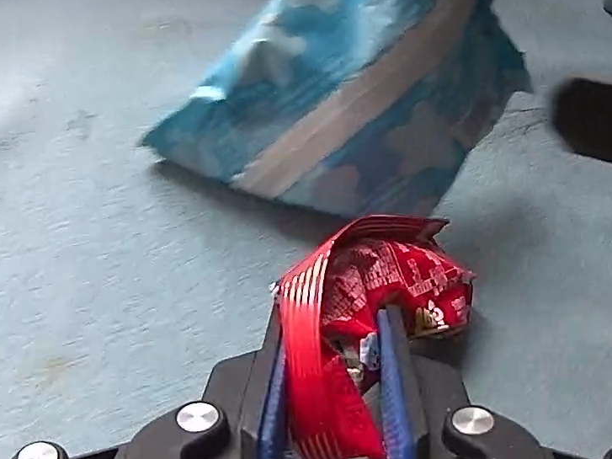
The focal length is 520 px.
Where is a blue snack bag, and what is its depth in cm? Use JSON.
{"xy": [352, 101], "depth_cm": 14.8}
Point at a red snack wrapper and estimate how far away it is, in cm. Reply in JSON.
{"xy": [380, 261], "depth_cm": 12.9}
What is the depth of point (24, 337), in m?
0.13
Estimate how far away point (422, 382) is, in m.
0.09
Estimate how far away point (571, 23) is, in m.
0.31
